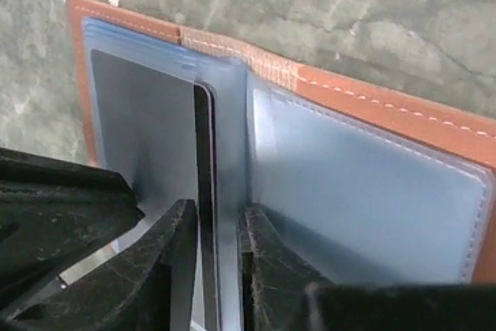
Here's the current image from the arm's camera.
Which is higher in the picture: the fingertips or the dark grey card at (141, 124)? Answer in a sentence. In the picture, the dark grey card at (141, 124) appears higher than the fingertips.
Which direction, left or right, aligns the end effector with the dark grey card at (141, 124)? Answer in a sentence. To grasp the dark grey card at (141, 124), the jaws have to slide left.
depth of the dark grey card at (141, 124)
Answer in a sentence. The camera sees the dark grey card at (141, 124) at a depth of 0.163 m.
